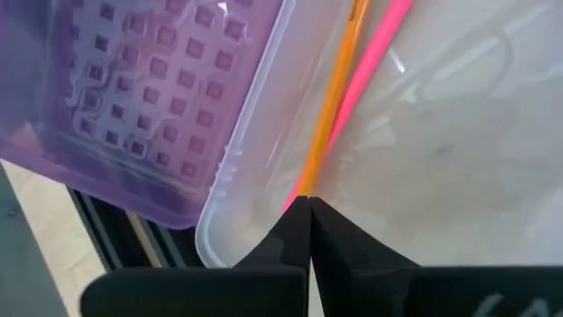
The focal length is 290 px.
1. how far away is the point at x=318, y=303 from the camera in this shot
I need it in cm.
about 13.2 centimetres
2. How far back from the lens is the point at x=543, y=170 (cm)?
about 10.9 centimetres
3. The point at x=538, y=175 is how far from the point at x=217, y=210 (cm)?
about 13.4 centimetres
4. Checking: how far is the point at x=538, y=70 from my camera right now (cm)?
about 10.5 centimetres
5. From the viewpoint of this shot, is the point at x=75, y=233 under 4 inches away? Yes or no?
no
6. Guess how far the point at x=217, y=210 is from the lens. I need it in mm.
about 136 millimetres
